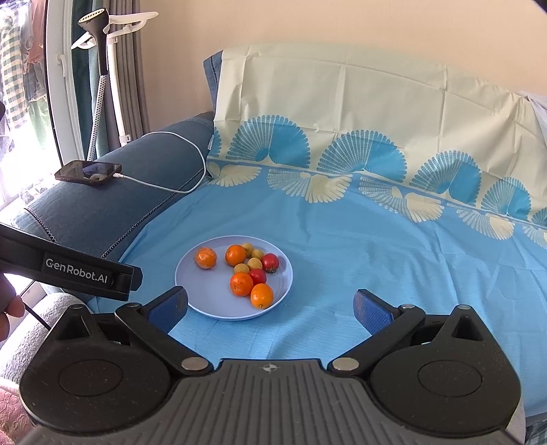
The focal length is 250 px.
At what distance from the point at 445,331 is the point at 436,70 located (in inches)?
32.13

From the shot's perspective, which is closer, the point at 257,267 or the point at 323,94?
the point at 257,267

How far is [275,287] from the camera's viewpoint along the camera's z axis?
413 mm

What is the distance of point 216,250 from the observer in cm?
47.5

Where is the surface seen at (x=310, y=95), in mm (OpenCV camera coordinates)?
(114, -389, 667)

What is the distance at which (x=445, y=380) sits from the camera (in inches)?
1.68

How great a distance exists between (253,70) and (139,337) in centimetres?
79.5

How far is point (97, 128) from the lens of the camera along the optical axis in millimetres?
692

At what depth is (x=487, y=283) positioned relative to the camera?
0.389 metres

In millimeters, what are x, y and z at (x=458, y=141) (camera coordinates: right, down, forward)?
(553, -260, 572)

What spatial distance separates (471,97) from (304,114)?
54.6 cm

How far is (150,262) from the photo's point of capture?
1.475 ft

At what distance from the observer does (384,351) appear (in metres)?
0.062

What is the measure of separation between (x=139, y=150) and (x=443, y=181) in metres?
0.830

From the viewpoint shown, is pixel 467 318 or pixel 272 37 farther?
pixel 272 37

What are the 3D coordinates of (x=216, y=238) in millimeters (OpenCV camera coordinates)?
(-103, 16, 482)

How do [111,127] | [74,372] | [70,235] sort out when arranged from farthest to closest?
[111,127] > [70,235] > [74,372]

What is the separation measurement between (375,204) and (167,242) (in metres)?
0.510

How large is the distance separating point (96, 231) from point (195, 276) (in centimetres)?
20.2

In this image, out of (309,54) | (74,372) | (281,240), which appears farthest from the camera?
(309,54)

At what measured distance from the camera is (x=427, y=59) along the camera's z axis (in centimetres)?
55.2

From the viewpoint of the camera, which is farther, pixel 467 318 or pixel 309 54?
pixel 309 54

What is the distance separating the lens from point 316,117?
27.19 inches
